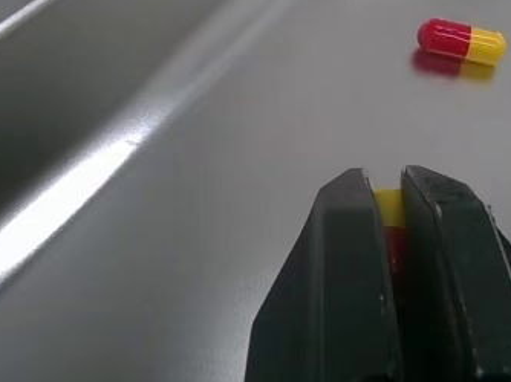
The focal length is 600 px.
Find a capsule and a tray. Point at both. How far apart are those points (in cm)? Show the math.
Capsule: pixel (445, 37), depth ≈ 12.7 cm
Tray: pixel (120, 127), depth ≈ 10.9 cm
Gap across the image ≈ 6.5 cm
Depth gap = 12.7 - 10.9 = 1.8 cm
Total distance = √(gap across the image² + depth gap²) = √(6.5² + 1.8²) = 6.7 cm
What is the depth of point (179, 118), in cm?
11.4
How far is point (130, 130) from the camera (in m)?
0.110
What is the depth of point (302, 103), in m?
0.119
